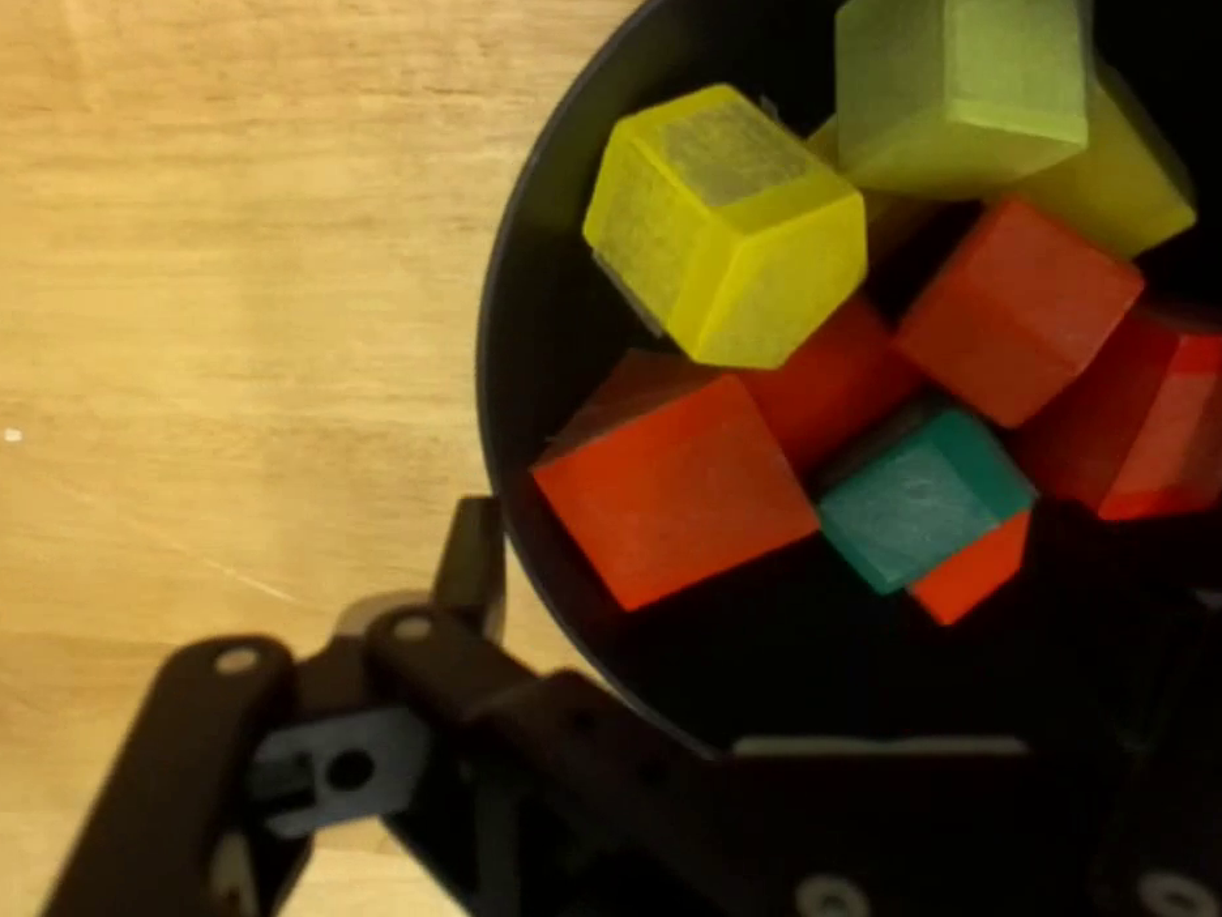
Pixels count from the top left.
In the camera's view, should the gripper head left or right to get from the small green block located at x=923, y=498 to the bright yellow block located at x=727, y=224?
left

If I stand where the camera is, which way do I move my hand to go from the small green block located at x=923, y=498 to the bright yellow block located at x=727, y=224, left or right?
left

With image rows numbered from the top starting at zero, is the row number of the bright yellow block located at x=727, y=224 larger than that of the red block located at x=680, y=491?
no

